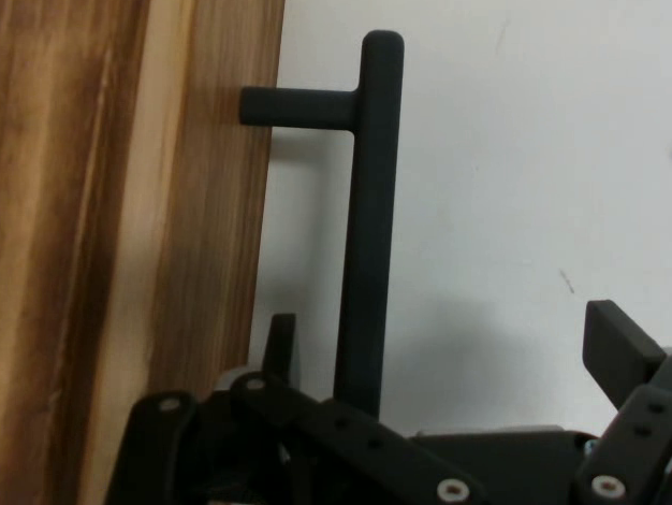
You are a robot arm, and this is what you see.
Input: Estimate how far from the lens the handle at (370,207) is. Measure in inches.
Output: 8.0 in
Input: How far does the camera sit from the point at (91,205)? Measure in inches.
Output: 5.5 in
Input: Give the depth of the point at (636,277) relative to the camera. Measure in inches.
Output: 10.0 in
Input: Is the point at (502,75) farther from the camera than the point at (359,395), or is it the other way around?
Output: The point at (502,75)
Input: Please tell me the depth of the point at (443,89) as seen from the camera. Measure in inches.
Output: 11.0 in
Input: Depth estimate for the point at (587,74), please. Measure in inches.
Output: 10.8 in
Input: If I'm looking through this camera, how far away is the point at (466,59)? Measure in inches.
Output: 11.0 in
